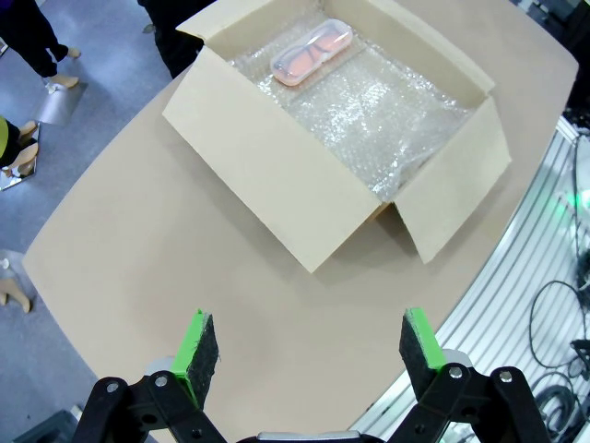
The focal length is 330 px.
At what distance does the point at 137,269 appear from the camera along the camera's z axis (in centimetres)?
46.9

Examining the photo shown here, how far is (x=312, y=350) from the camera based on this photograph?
445 millimetres

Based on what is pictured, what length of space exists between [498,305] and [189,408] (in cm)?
68.6

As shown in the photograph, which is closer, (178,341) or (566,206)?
(178,341)

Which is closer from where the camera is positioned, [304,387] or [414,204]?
[414,204]

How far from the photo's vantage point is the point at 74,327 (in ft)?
1.478

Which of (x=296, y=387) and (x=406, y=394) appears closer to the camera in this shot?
(x=296, y=387)

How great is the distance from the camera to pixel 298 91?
50.9 cm

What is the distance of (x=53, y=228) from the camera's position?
485mm

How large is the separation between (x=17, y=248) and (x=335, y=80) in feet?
6.050

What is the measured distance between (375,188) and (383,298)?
0.516 feet

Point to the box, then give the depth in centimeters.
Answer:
(277, 185), 42.5 centimeters

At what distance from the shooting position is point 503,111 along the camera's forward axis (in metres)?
0.517

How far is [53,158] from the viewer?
148.2 cm

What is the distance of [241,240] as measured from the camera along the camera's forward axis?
47.6 cm

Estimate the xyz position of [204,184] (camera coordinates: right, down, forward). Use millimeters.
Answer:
(-138, -65, 494)

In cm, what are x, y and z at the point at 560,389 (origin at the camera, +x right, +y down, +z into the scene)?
(62.4, 38.2, 53.1)

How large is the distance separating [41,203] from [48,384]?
37.47 inches
